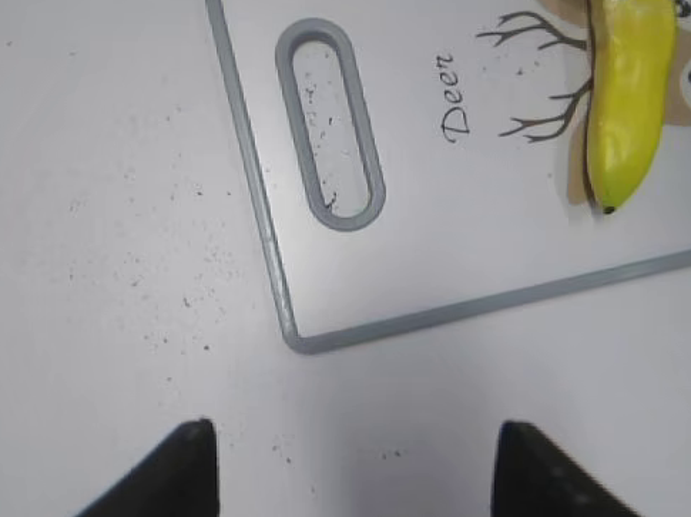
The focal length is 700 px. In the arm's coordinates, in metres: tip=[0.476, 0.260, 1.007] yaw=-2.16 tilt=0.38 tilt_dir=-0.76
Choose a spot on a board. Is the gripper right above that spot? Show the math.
Board: pixel (459, 66)
Going straight down, the gripper lands at: (318, 360)
Offset right in the image ≈ 0.070 m
Offset up in the image ≈ 0.151 m
Image right, in the arm's axes = (cos(yaw), sin(yaw)) = (cos(-2.16), sin(-2.16)) = (-0.556, -0.831)
Image up, in the arm's axes = (-sin(yaw), cos(yaw)) = (0.831, -0.556)
Move = offset right · image right + offset up · image up = 0.070 · (-0.556, -0.831) + 0.151 · (0.831, -0.556) = (0.087, -0.142) m
Target = tip + move = (0.476, 0.260) + (0.087, -0.142) = (0.563, 0.118) m
Distance to move = √(0.087² + (-0.142)²) = 0.167 m
Lined up (within 0.02 m)? 0.167 ≥ 0.02, so no
